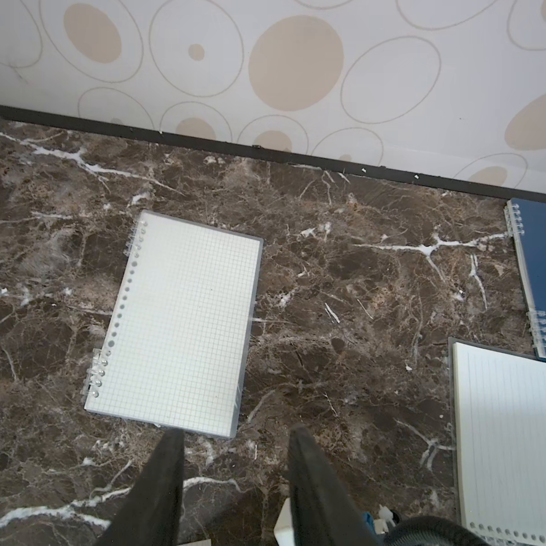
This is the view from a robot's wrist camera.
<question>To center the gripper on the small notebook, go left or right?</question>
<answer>left</answer>
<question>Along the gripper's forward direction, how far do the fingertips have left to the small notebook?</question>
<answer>0.215m</answer>
